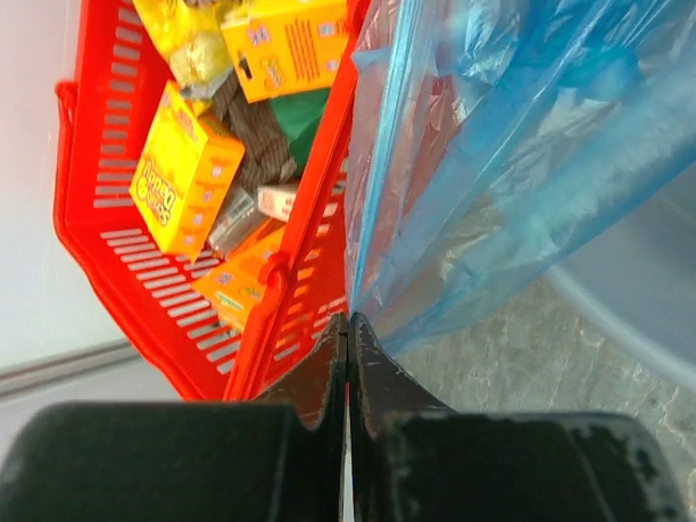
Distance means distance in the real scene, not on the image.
Measure how far the point at <599, 378> and the point at <297, 157> are from each other.
=> A string stretched from the point at <599, 378> to the point at <297, 157> would measure 33.9 cm.
Measure how far the point at <321, 185> and the point at <405, 280> are from each other.
=> A string stretched from the point at <321, 185> to the point at <405, 280> would measure 11.0 cm.
Measure how far the point at <613, 367> and the point at <389, 284> are from each other.
=> A string stretched from the point at <613, 367> to the point at <389, 284> would measure 32.0 cm.
What's the range from the camera to the point at <297, 157>?
=> The z-distance from the camera to the point at <297, 157> is 43.3 cm.
